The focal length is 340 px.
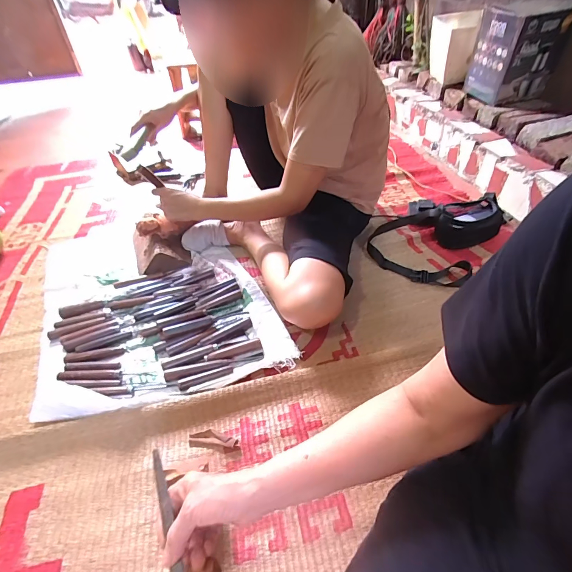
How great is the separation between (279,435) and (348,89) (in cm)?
60.9

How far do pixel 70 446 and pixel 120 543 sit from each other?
178 millimetres

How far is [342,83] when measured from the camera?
582mm

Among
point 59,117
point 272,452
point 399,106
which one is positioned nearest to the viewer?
point 272,452

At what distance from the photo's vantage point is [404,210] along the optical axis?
1000 millimetres

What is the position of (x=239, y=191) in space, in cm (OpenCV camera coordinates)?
(-16.5, -33.2, 120.1)

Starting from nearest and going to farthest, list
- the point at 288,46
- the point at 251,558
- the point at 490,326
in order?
the point at 490,326
the point at 251,558
the point at 288,46

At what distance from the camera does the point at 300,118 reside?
661 mm

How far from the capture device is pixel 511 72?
1.027 m

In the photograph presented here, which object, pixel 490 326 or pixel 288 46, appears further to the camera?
pixel 288 46

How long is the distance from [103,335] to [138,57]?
2092 millimetres

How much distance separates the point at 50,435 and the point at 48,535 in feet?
0.462

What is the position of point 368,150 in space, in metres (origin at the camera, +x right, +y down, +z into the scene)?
(0.189, -0.311, 0.779)

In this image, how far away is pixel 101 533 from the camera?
18.79 inches

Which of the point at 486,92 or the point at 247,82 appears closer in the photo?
the point at 247,82

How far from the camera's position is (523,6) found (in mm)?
994

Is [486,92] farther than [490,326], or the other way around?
[486,92]

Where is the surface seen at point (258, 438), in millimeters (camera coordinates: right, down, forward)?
(-45, 252, 561)

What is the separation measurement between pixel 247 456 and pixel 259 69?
0.819 meters

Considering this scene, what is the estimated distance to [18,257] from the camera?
3.029ft

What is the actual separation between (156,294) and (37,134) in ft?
4.389

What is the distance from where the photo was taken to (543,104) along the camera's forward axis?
3.544ft

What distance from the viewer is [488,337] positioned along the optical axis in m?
0.241
